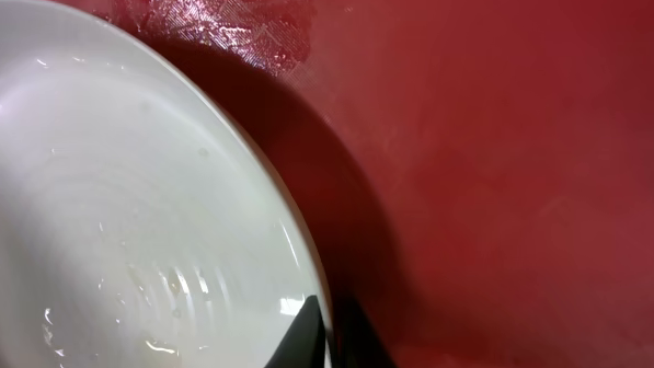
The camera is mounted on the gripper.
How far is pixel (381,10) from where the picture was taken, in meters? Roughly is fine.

It's roughly 0.08 meters from the lens.

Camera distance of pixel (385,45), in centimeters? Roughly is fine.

About 8 centimeters from the camera.

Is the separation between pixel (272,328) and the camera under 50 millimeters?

no

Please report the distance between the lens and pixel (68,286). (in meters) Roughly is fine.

Around 0.13 meters.

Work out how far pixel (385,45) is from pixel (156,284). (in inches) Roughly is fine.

Straight line: 4 inches.

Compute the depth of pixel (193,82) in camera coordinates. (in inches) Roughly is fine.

4 inches from the camera.

